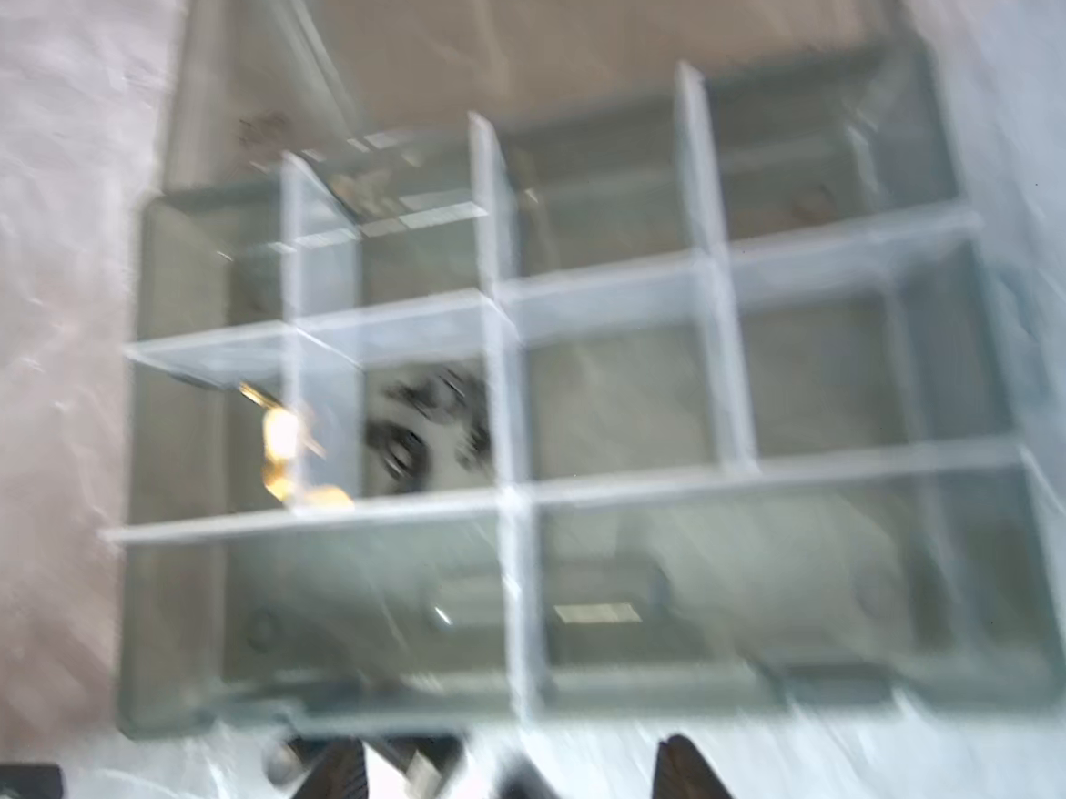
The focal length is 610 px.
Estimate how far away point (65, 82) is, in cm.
34.0
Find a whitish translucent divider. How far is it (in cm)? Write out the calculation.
Location: (703, 195)
Endpoints: (682, 64), (739, 469)
Apparent span = √((739 − 682)² + (469 − 64)²) = 409 px
Real span ≈ 12.7 cm
Depth = focal length × real span / apparent span = 610 × 12.7 / 409 = 18.9 cm
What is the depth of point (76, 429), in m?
0.299
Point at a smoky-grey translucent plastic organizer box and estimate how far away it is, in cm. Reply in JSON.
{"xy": [708, 510], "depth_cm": 23.0}
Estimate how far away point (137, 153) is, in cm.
32.1
